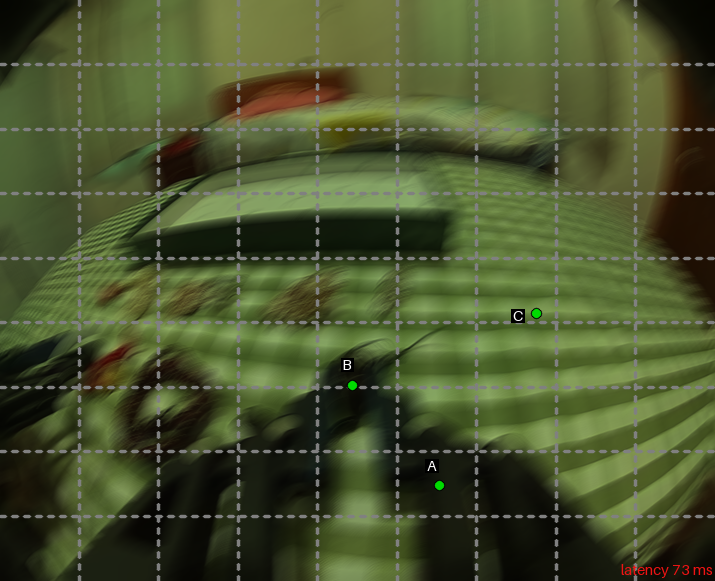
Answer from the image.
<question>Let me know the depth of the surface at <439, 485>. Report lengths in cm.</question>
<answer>About 5.3 centimetres.</answer>
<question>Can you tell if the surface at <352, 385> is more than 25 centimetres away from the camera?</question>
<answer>No.</answer>
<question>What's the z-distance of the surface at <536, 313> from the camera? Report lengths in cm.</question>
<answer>About 14.8 centimetres.</answer>
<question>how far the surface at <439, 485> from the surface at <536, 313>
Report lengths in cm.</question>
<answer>About 14.3 centimetres.</answer>
